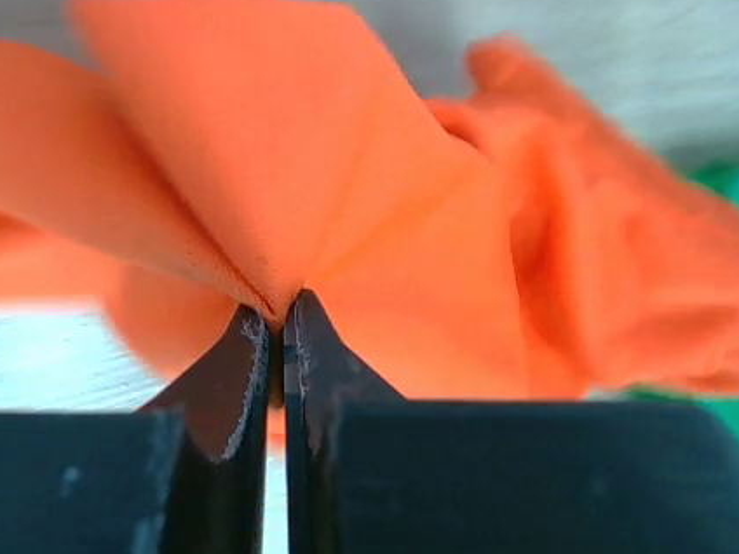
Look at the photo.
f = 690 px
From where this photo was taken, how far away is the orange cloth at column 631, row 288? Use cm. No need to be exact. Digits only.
28
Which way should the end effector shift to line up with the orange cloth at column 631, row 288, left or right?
right
